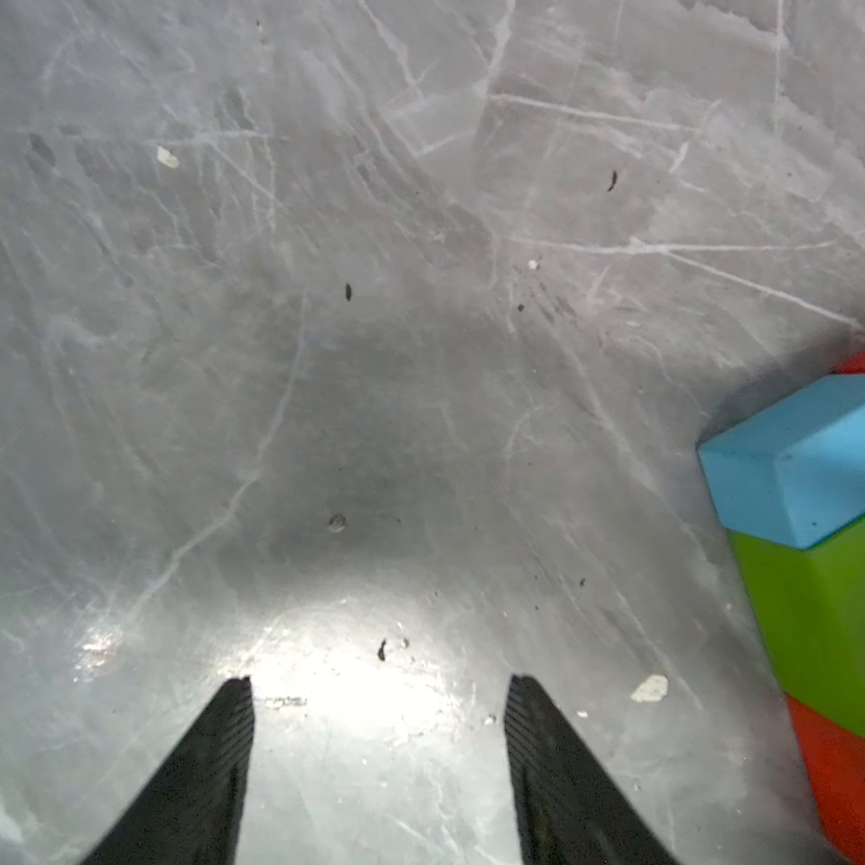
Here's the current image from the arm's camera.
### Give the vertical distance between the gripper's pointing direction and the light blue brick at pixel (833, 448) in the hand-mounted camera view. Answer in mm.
up: 15

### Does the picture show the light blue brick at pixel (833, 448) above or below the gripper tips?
above

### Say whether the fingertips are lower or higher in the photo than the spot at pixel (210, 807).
higher

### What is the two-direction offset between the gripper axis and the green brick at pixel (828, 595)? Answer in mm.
right: 126, then down: 22

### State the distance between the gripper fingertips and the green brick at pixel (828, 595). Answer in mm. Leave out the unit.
136

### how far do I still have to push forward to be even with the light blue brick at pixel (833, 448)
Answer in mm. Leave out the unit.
62

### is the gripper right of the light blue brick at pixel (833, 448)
no

